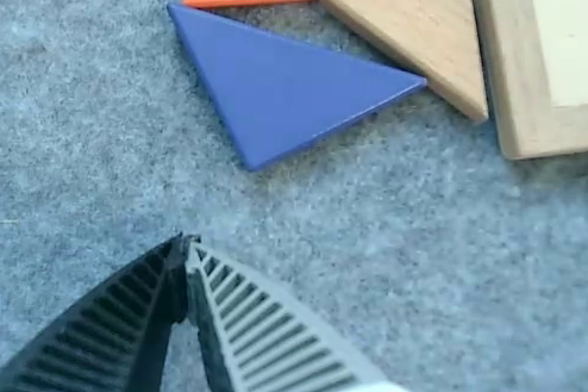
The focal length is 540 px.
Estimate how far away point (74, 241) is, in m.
0.138
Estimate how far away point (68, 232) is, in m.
0.139
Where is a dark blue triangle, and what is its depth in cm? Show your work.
Position in the image: (294, 82)
Edge pixels: (259, 168), (297, 40)
Apparent size = √((297 - 259)² + (168 - 40)²) = 134 px
Real size ≈ 3.1 cm
Distance = focal length · real size / apparent size = 540 · 3.1 / 134 = 12.5 cm
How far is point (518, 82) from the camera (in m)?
0.121
